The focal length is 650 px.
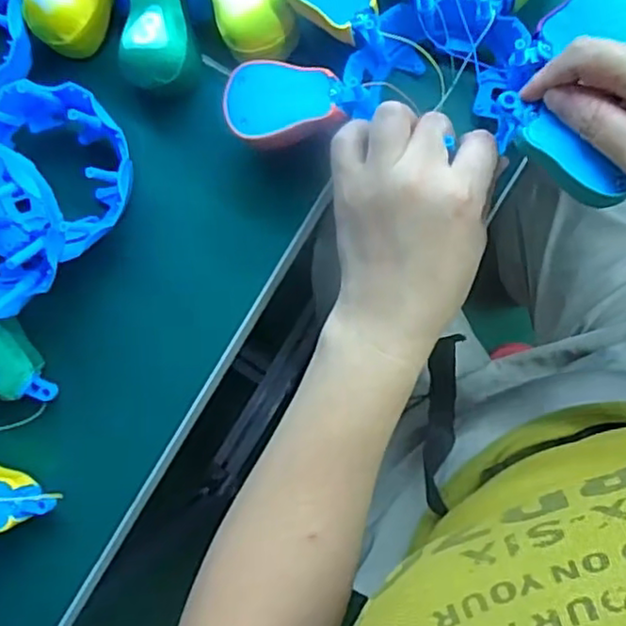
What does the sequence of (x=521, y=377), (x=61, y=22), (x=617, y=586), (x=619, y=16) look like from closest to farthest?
(x=617, y=586) < (x=619, y=16) < (x=61, y=22) < (x=521, y=377)

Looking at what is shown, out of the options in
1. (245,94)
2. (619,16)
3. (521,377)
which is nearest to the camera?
(619,16)

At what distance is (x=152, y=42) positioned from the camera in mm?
393

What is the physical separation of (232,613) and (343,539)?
62mm

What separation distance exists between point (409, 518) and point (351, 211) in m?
0.250

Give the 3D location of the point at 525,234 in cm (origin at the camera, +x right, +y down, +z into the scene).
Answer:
(22.0, -8.1, 65.0)

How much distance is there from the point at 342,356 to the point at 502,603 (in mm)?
138

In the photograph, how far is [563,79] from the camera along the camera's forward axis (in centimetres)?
28.7

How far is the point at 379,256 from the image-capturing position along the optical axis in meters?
0.330

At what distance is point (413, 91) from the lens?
1.293ft

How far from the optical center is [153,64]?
39.8 centimetres

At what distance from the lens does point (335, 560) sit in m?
0.343

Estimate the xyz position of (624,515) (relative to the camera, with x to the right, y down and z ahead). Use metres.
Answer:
(0.117, 0.075, 0.243)

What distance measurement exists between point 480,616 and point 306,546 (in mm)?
113

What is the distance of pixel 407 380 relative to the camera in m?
0.341

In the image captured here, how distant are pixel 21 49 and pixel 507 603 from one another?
1.344 ft

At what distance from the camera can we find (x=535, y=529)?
0.259 m

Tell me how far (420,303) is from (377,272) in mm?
27

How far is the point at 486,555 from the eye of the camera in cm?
25.9

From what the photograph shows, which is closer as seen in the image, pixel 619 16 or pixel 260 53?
pixel 619 16

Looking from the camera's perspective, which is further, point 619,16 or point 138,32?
point 138,32

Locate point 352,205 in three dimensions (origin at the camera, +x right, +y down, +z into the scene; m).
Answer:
(0.021, -0.057, 0.336)

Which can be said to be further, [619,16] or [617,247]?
[617,247]
